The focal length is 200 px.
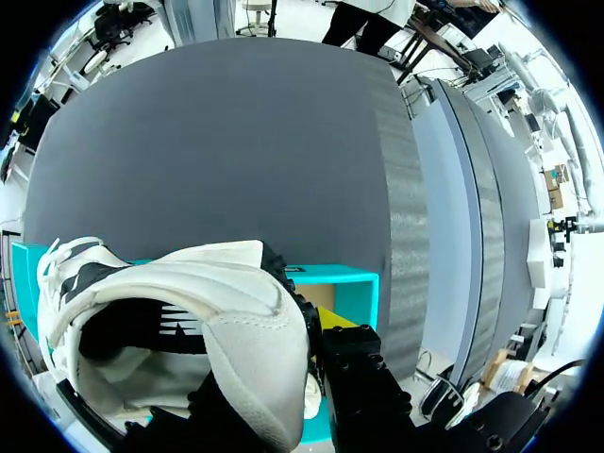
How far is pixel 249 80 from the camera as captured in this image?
36.3 centimetres

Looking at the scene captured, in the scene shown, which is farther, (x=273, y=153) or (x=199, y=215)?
(x=273, y=153)

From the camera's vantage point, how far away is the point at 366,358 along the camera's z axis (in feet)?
0.226

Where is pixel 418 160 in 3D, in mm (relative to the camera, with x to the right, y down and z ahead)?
(300, -179, 421)

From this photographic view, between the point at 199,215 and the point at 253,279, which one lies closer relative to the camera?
the point at 253,279

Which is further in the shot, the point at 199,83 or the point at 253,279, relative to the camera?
the point at 199,83

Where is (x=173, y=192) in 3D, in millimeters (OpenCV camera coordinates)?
(-242, -75, 318)

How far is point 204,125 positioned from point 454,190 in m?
0.820

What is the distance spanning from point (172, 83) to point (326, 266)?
0.582m

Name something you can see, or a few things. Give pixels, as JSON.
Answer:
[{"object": "sneaker", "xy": [216, 311]}]

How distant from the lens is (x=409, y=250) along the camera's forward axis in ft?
1.281

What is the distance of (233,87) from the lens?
356mm

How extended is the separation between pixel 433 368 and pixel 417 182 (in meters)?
1.546

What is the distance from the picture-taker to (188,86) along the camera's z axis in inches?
13.28

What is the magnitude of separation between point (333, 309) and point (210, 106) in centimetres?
49.1

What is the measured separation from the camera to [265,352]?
0.197ft

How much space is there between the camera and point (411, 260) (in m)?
0.390

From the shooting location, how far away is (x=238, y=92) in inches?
14.02
